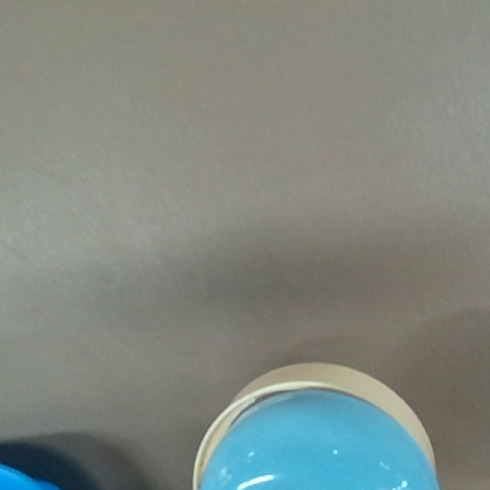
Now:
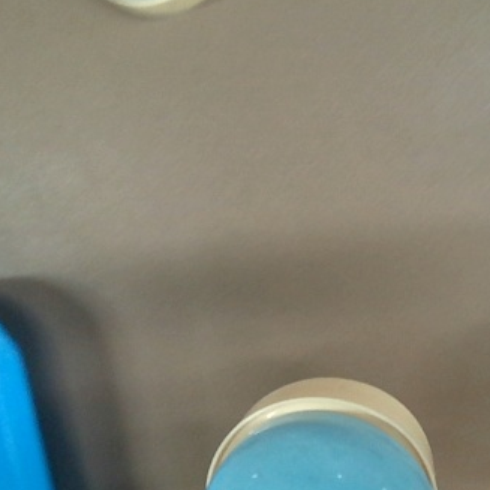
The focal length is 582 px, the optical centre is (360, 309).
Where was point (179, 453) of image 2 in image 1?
out of view
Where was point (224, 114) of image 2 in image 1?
[272, 275]
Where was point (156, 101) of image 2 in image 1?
[205, 262]
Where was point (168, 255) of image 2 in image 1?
[220, 408]
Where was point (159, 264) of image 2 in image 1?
[211, 417]
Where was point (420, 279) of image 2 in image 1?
[475, 434]
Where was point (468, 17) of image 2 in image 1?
out of view
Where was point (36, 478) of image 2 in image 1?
out of view
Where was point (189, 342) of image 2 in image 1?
out of view
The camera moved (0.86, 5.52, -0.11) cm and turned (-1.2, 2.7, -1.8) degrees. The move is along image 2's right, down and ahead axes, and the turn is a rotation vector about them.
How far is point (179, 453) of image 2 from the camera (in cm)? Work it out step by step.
In image 1: out of view, so can't triangulate
Estimated depth: about 25.2 cm
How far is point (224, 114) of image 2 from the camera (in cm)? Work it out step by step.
In image 1: (272, 275)
Lens distortion: small
With the camera's turn undone = (272, 275) rotated by (1.2, -2.7, 1.8) degrees = (245, 259)
Parallax in y = 259 - 114 = 145 px
Pixels from centre = 259 - 309 = -50 px
Depth = (focal length * move down - pixels from centre * move ahead) / parallax = (582 * 5.52 - (-50) * (-0.11)) / 145 = (3212.64 - 5.5) / 145 = 3207.14 / 145 = 22.1 cm
